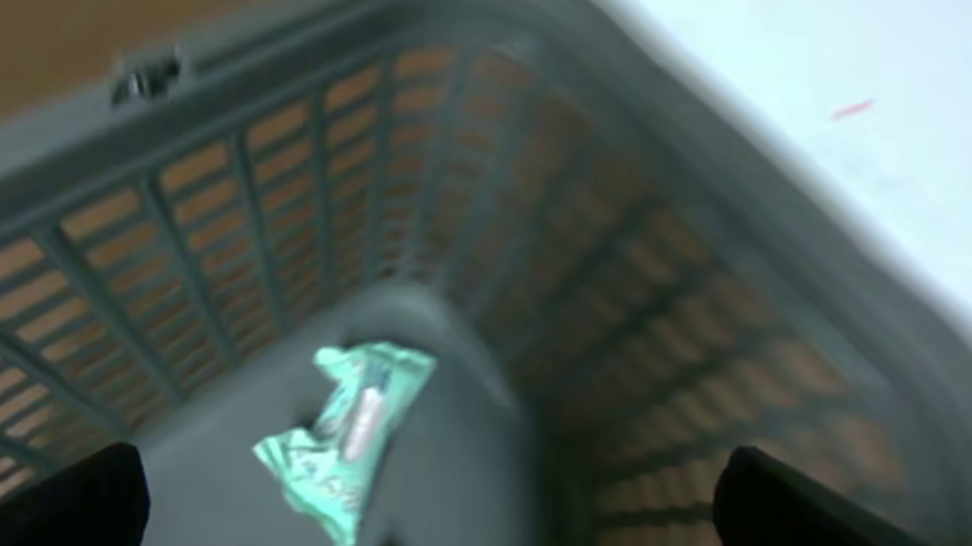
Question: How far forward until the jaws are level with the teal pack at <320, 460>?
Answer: approx. 19.7cm

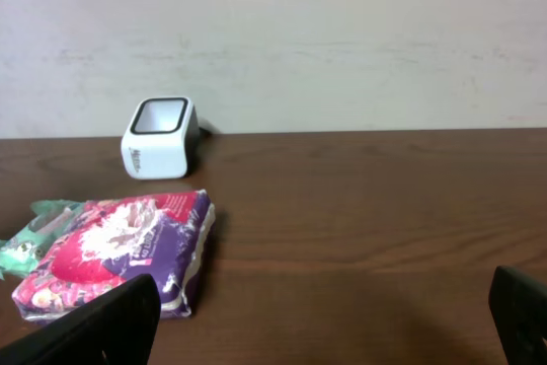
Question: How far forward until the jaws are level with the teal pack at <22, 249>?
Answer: approx. 16.2cm

